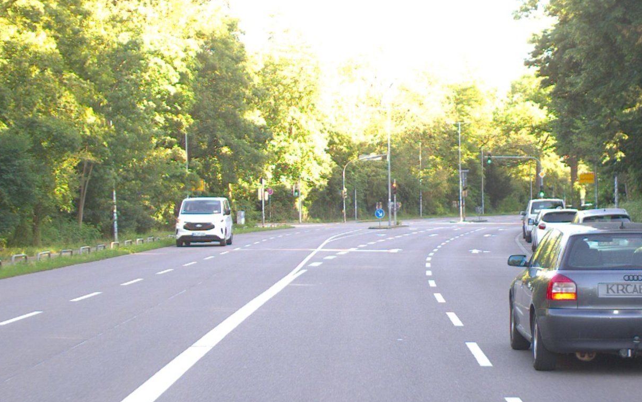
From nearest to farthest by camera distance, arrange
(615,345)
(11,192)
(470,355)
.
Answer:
1. (615,345)
2. (470,355)
3. (11,192)

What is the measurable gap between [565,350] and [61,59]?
45.2 m

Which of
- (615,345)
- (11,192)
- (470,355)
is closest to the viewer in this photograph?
(615,345)

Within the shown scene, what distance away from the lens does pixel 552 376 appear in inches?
656

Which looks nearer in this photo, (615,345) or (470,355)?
(615,345)

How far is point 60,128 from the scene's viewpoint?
59.3 metres

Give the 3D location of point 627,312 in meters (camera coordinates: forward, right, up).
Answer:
(15.66, 2.67, -0.97)

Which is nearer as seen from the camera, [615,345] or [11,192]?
[615,345]

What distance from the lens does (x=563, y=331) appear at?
51.7 ft

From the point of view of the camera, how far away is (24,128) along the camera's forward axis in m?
58.8

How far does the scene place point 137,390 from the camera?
49.9 feet

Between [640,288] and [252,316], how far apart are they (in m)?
10.4

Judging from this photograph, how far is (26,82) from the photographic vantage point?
197ft

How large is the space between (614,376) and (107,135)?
49.6 meters

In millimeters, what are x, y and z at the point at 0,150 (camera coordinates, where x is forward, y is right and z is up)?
(55245, -9755, 1505)

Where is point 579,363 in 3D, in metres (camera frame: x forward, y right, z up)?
(16.01, 2.30, -1.43)

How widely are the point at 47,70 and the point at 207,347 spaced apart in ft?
137

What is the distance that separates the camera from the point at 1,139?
183 feet

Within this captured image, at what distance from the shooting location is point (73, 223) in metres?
78.3

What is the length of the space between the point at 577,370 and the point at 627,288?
36.8 inches

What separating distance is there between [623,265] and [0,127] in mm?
39254

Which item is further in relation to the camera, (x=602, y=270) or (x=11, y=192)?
(x=11, y=192)

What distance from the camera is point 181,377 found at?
16.4 m
